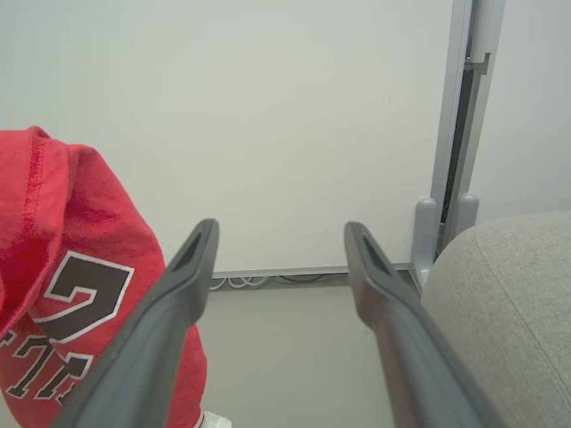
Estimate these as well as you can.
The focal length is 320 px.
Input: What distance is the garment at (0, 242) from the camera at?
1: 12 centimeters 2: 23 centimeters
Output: 1
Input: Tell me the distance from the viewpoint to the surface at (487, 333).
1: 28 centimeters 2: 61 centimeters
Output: 1
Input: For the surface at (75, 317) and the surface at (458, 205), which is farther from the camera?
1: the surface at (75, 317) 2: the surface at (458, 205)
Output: 2
